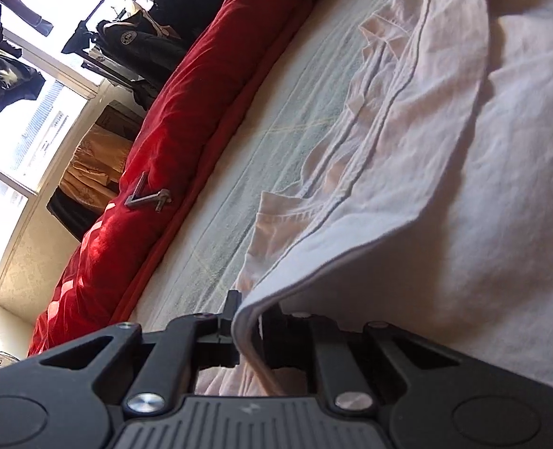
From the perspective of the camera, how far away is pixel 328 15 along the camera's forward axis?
457 mm

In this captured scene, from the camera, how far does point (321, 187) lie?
21.9cm

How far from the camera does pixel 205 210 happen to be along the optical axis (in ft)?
1.451

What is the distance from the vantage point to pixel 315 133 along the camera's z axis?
0.911ft

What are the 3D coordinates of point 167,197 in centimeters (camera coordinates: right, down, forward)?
(-16.8, -4.2, 53.0)

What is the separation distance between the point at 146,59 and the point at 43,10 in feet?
3.962

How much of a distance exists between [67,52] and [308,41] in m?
1.386

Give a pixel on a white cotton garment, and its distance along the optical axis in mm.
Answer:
(514, 161), 98 mm

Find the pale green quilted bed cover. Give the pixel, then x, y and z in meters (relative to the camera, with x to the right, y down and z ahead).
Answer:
[278,143], at (0.002, -0.080, 0.341)

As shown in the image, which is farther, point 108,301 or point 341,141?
point 108,301

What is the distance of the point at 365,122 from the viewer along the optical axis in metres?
0.215

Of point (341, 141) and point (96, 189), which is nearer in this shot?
point (341, 141)

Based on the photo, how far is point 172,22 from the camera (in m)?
1.764

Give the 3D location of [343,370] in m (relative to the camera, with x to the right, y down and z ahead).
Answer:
(0.015, 0.032, 0.072)

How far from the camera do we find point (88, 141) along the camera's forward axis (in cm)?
142.1

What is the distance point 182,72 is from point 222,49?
91 mm

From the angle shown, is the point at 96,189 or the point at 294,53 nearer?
the point at 294,53

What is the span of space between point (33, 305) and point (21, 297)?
10.8 cm

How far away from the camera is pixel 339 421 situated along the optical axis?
0.056m
